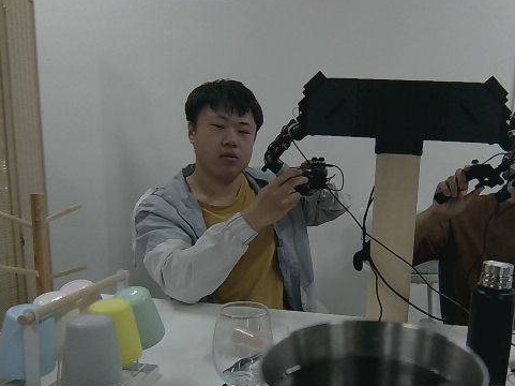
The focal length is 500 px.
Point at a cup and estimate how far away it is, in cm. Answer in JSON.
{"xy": [150, 325], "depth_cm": 77.2}
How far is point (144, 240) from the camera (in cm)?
127.4
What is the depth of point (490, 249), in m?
1.480
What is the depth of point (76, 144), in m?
2.461
